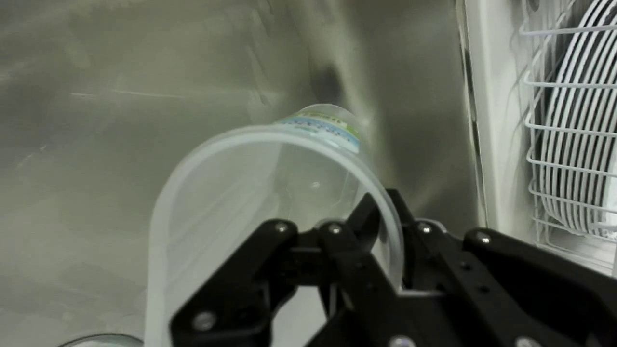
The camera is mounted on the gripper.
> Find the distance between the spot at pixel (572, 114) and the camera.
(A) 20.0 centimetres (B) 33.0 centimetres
(B)
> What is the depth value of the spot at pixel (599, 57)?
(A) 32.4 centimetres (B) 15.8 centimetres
(A)
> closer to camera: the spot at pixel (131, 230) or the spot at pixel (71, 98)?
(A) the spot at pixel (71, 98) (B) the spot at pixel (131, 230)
(A)
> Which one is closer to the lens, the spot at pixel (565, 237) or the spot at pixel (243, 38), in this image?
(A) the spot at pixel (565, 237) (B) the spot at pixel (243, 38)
(B)
